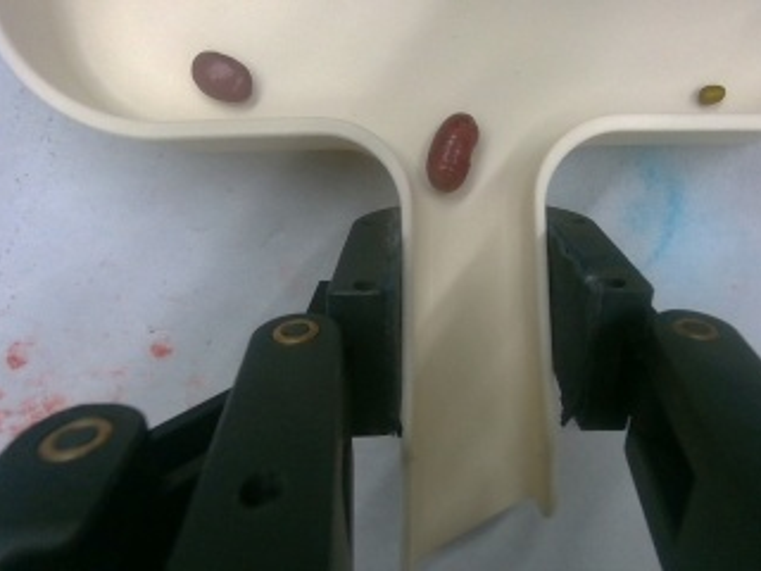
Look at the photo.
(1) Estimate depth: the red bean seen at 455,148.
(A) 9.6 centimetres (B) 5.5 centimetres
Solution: A
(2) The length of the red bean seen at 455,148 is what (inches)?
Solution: 0.6 inches
